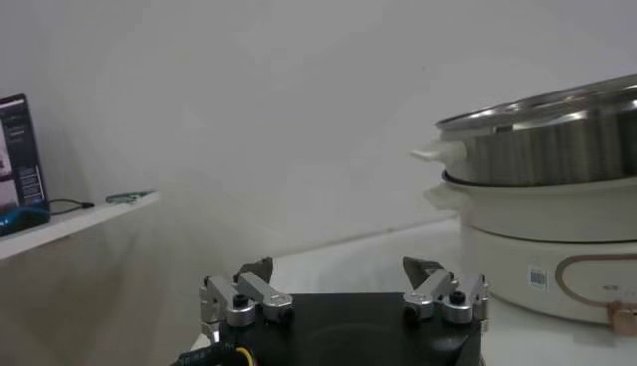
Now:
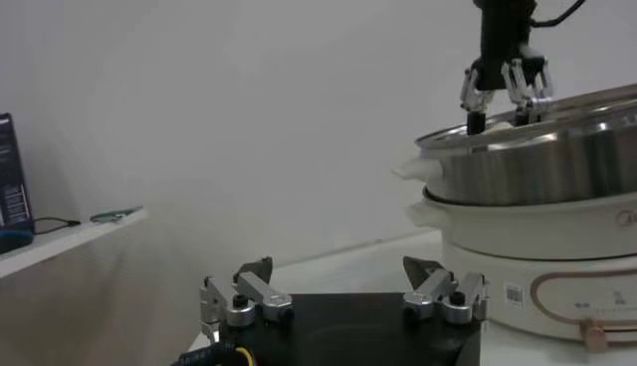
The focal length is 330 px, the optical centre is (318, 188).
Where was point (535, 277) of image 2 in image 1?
[562, 260]
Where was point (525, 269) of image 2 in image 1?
[550, 251]
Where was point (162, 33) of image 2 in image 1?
[176, 15]
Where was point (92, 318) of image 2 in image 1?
[103, 301]
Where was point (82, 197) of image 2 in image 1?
[94, 180]
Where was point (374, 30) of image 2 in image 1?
[391, 14]
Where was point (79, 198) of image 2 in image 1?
[91, 181]
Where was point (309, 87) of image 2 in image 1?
[323, 71]
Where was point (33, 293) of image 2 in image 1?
[46, 275]
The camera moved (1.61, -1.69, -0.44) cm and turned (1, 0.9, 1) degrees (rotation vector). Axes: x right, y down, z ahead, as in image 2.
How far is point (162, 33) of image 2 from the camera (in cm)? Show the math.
Same point in image 1: (176, 15)
Lens distortion: small
Without the rotation = (176, 15) rotated by (-1, -0.9, -1) degrees = (168, 24)
Parallax in y = 24 - 33 = -9 px, too small to triangulate
Estimated depth ≈ 69.4 cm
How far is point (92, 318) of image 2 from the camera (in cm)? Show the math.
Same point in image 1: (103, 301)
Lens distortion: small
Without the rotation = (103, 301) rotated by (-1, -0.9, -1) degrees = (96, 313)
Parallax in y = 313 - 318 = -5 px, too small to triangulate
Estimated depth ≈ 81.2 cm
